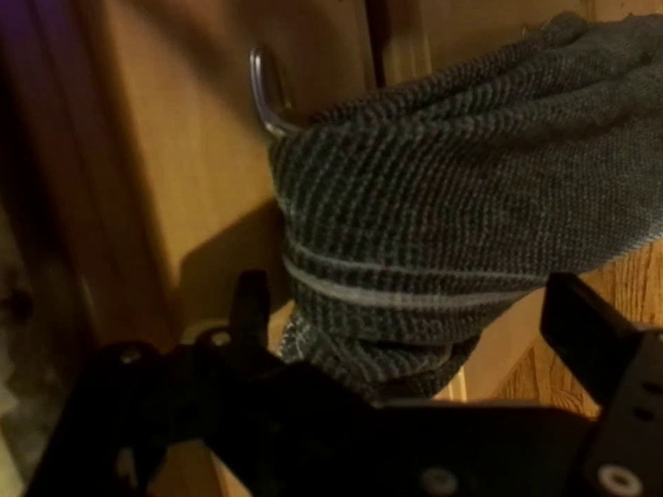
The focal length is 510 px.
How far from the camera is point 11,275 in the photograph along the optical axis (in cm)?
9.1

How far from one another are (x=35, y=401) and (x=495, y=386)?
0.306 meters

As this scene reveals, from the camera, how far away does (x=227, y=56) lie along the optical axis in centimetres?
15.3

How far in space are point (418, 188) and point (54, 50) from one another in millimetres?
102

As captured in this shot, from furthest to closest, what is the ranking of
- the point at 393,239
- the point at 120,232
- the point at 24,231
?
the point at 393,239, the point at 120,232, the point at 24,231

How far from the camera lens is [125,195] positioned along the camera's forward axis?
0.429ft

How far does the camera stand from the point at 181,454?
0.157 metres

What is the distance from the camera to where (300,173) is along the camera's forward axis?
0.149 metres

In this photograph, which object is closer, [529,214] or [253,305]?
[253,305]

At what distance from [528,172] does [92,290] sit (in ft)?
0.497

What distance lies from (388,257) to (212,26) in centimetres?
8.5

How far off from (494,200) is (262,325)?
0.092 m

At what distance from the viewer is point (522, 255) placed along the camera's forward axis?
184 mm

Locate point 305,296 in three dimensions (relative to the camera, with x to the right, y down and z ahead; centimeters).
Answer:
(-0.8, 1.5, 16.0)

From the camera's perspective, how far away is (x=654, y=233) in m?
0.250

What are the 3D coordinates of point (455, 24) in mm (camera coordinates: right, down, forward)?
(65, -118, 271)

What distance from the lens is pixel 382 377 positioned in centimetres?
16.4

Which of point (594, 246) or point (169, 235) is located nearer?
point (169, 235)

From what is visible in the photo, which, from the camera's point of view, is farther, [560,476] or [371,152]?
[371,152]

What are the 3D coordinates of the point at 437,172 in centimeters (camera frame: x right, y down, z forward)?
(3.3, -2.3, 16.0)

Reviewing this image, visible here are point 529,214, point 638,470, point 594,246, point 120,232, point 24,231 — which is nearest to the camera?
point 638,470

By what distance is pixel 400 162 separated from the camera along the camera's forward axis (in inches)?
5.97
